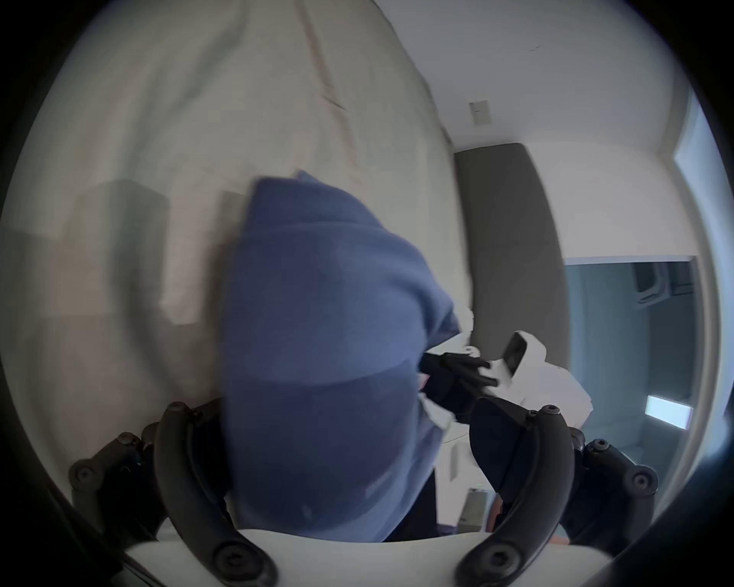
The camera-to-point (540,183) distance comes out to 81.9 centimeters.
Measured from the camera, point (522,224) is 85.4 centimeters away.
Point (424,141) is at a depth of 39.5 centimeters.
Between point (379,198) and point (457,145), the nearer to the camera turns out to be point (379,198).
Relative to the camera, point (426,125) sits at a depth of 44.9 centimeters.
